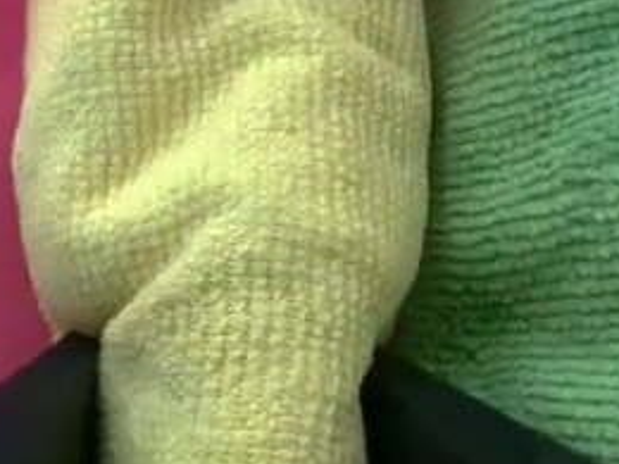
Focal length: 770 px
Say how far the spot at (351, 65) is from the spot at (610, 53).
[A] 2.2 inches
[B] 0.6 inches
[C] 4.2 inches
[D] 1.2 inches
D
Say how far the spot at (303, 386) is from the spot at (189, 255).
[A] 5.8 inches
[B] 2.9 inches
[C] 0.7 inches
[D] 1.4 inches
C
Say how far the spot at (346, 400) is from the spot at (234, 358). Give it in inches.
0.5 inches
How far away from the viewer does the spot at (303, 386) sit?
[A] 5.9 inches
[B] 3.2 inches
B
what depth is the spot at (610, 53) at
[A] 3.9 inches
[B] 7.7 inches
A
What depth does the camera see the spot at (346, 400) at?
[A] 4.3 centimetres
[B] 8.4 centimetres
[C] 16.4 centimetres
B
